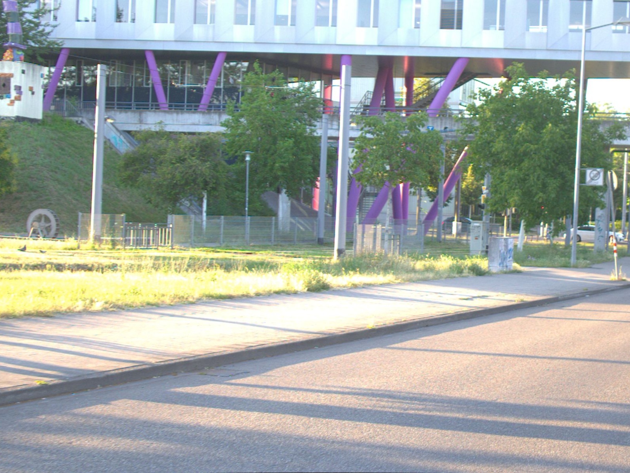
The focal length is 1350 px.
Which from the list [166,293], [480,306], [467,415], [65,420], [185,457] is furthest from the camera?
[480,306]

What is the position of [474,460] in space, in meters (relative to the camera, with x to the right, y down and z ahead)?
(1.02, 1.43, 8.66)

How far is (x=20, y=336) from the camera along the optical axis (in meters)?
14.4

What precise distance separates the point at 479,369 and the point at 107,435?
5748mm

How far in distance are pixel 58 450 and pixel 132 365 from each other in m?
4.22

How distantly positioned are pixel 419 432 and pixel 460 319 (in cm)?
1218

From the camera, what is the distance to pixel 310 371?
543 inches

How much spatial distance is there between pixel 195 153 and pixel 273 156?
6.71 m

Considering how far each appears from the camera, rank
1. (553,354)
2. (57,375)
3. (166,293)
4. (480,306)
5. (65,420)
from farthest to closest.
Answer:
(480,306) → (166,293) → (553,354) → (57,375) → (65,420)

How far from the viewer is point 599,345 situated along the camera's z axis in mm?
17364

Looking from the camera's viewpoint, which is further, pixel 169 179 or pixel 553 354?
pixel 169 179

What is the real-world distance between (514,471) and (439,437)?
1.38 m

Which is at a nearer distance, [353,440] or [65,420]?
[353,440]

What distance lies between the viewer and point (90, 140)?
74244mm

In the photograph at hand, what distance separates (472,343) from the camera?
1730 cm

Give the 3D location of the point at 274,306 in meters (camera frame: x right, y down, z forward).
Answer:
(-0.62, 1.06, 20.43)

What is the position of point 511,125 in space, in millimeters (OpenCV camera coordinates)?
(7887, -4401, 54159)

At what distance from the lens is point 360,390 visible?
485 inches

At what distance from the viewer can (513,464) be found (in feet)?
27.8

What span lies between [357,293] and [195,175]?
35.5 meters

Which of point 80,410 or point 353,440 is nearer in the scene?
point 353,440

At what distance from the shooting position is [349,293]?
24.4m

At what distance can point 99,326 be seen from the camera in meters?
16.0
